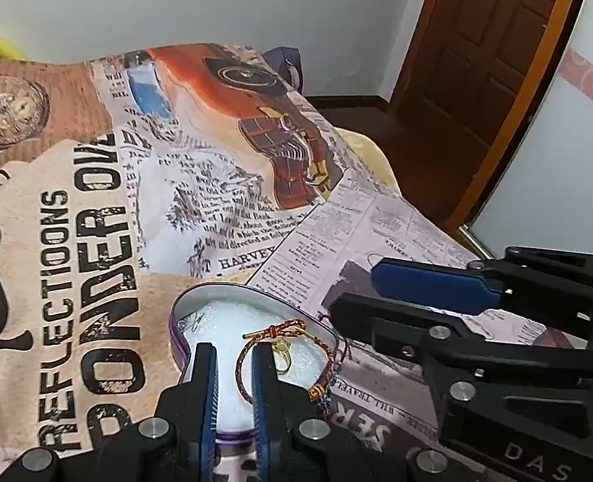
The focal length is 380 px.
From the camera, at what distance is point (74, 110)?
0.430 meters

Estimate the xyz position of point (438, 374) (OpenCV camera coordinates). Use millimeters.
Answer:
(41, 37, 98)

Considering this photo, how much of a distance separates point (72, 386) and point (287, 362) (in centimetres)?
12.4

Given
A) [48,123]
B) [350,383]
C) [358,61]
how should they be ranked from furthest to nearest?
1. [358,61]
2. [48,123]
3. [350,383]

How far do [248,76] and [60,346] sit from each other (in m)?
0.592

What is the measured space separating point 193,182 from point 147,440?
0.274 meters

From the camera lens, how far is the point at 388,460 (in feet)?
0.233

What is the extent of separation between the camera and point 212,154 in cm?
37.7

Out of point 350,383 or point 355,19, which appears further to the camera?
point 355,19

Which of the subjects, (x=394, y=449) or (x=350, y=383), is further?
(x=350, y=383)

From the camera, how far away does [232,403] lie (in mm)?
184

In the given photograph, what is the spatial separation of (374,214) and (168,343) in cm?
24.2

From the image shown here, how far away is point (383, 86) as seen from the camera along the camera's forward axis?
2.176 m

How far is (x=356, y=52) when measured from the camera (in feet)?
6.134

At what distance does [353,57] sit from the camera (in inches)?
74.16

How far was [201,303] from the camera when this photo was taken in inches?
9.05

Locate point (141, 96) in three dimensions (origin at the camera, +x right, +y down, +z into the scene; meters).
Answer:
(-0.251, -0.247, 0.569)

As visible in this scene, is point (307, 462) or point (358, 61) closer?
point (307, 462)

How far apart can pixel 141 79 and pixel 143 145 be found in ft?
1.140

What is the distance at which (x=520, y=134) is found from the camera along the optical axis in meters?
1.049

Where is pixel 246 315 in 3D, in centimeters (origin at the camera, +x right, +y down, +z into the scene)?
(-3.1, 4.7, 23.5)

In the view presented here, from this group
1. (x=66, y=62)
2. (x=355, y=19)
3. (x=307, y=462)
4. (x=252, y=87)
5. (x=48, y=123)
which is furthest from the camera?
(x=355, y=19)
